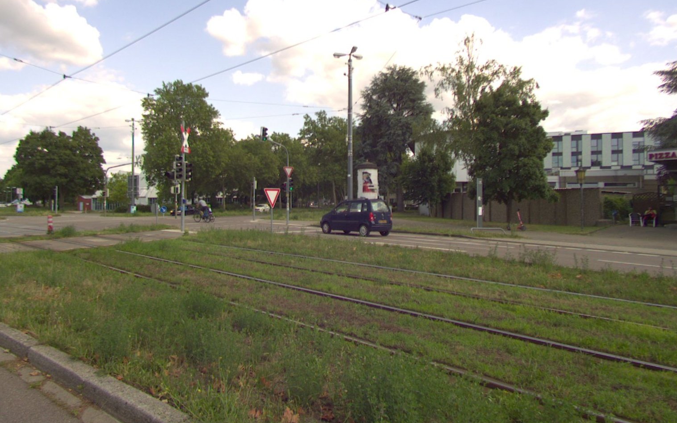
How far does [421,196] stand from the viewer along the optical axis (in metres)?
41.4

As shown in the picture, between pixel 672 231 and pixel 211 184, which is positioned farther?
pixel 211 184

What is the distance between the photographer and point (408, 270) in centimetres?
997

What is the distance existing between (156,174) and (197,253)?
51.8 m

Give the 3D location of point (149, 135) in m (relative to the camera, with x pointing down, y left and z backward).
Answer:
(-9.97, 25.46, -57.74)

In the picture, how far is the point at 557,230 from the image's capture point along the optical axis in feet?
84.4

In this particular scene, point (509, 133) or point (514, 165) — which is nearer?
point (514, 165)

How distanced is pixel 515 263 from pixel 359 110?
46.3 m

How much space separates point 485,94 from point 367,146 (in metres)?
28.6

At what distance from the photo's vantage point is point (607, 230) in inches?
978

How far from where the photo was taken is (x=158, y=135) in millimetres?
57998

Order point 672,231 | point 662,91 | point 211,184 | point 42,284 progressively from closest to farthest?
point 42,284 → point 672,231 → point 662,91 → point 211,184

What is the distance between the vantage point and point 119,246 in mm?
14028

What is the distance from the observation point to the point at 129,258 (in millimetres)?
11096

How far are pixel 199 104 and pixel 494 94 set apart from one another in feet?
147

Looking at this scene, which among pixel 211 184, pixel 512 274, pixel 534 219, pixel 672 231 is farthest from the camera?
pixel 211 184

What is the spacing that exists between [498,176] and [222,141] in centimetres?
4315

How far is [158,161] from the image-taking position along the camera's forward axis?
5487 centimetres

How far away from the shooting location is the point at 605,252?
586 inches

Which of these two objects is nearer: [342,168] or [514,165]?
[514,165]

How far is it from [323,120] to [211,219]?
27.7 m

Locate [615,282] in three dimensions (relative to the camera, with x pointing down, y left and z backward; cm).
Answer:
(118, -476, -820)

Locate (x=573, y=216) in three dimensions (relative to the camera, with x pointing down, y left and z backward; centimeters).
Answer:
(28, -1448, -2907)
